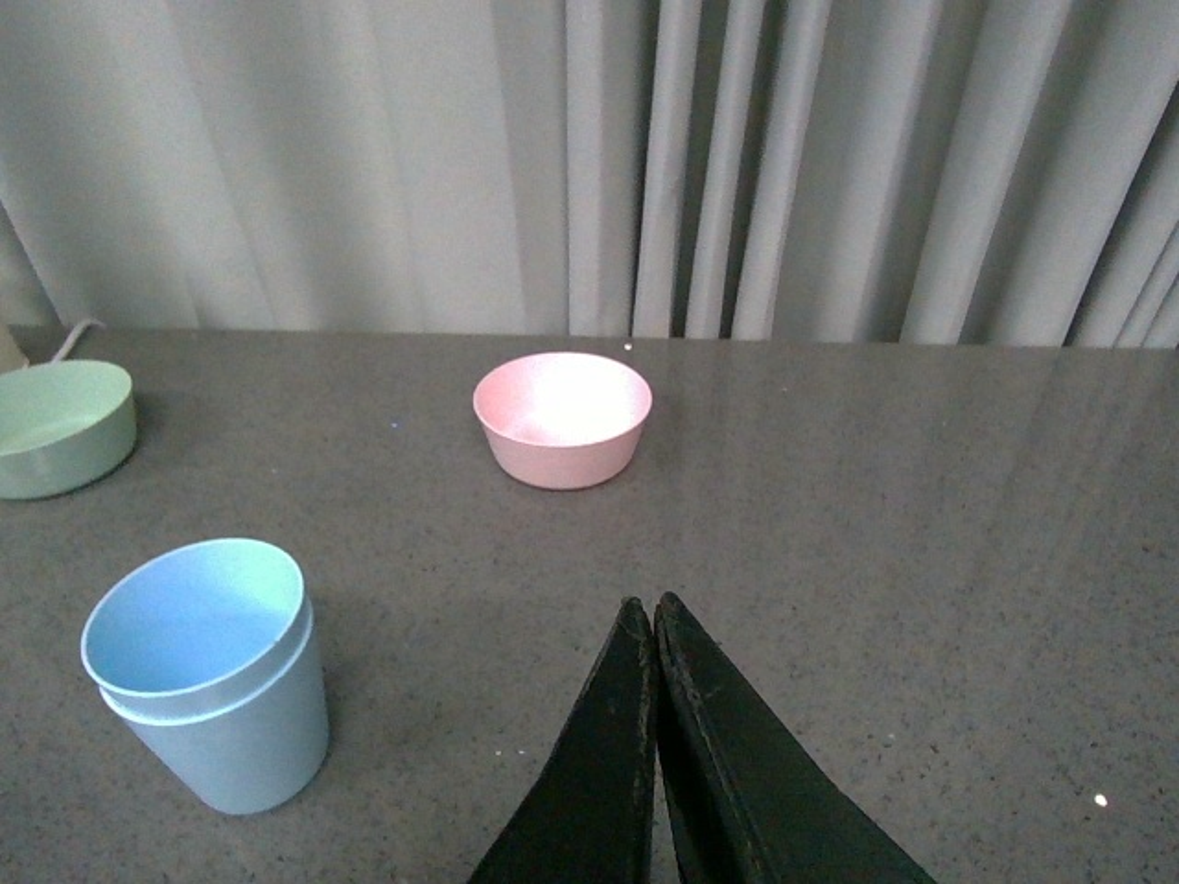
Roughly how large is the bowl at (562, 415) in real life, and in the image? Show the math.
True size ≈ 11.1 cm
Opposite edges: (481, 420), (643, 420)
Size in the image = 643 − 481 = 162 px
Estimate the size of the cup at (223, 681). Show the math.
True size ≈ 11.2 cm
Opposite edges: (161, 556), (283, 799)
Size in the image = √((283 − 161)² + (799 − 556)²) = 272 px
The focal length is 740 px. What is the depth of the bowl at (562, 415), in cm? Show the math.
Distance = focal length × true size ÷ size in the image = 740 × 11.1 ÷ 162 = 50.7 cm
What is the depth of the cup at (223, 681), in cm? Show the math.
Distance = focal length × true size ÷ size in the image = 740 × 11.2 ÷ 272 = 30.5 cm
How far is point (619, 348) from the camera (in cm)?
66.4
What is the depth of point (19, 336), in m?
0.684
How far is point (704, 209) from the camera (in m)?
0.605
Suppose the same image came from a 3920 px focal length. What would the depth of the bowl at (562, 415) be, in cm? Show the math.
Distance = focal length × true size ÷ size in the image = 3920 × 11.1 ÷ 162 = 268.6 cm
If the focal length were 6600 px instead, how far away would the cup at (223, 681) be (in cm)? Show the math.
Distance = focal length × true size ÷ size in the image = 6600 × 11.2 ÷ 272 = 271.8 cm
